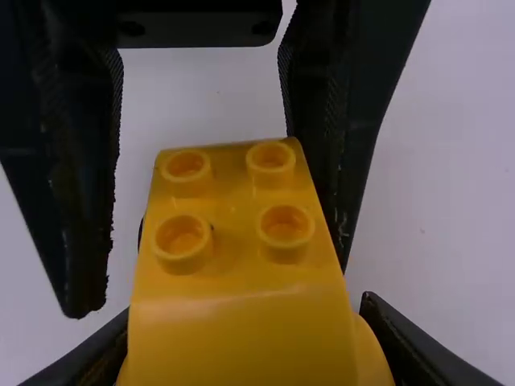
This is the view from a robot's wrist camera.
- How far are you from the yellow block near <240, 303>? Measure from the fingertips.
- approximately 46 millimeters
